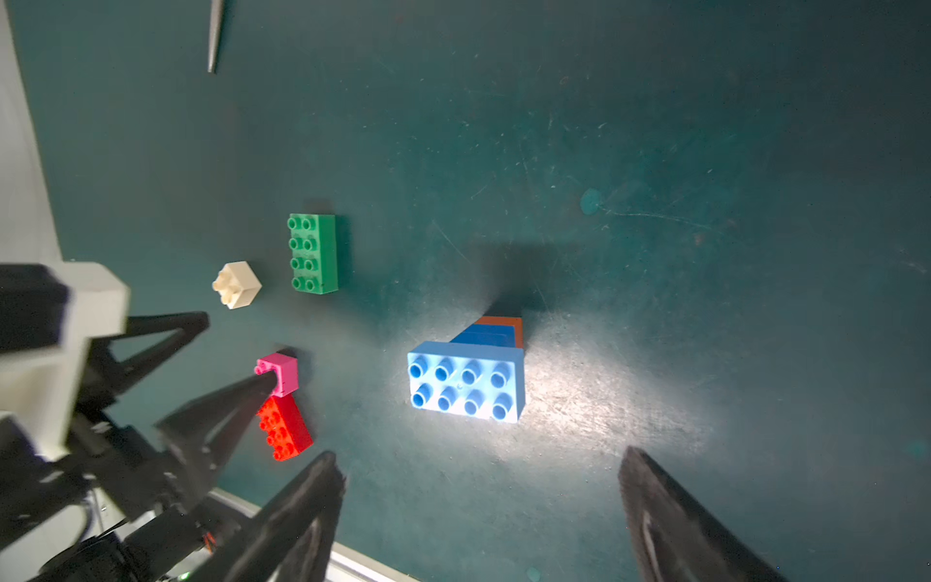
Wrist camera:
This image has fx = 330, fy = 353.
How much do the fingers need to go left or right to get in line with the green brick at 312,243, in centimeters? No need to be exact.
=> Looks like 14 cm left.
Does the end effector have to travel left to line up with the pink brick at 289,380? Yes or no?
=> Yes
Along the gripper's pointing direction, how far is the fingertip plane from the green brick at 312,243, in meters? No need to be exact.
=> Close to 0.20 m.
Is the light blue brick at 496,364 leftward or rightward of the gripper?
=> right
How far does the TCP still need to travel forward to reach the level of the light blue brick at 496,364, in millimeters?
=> About 72 mm.
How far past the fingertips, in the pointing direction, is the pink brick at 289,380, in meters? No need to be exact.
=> The pink brick at 289,380 is 0.19 m ahead.
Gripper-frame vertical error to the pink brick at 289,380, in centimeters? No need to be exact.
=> Shift 14 cm down.
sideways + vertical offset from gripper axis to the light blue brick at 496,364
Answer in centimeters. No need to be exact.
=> It's 1 cm right and 2 cm down.
